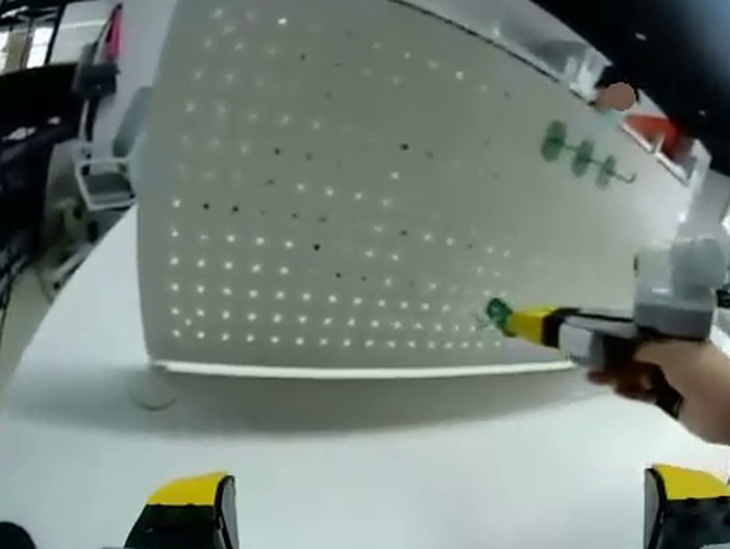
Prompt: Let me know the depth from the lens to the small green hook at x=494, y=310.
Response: 0.328 m.

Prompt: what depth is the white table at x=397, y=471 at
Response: 0.302 m.

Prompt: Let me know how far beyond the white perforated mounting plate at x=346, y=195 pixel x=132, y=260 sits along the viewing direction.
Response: 0.200 m.

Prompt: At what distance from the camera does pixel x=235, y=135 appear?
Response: 0.259 m.

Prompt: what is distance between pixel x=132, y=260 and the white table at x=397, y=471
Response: 0.504 m.

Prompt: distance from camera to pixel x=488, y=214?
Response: 0.352 m.

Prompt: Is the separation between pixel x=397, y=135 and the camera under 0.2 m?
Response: No.

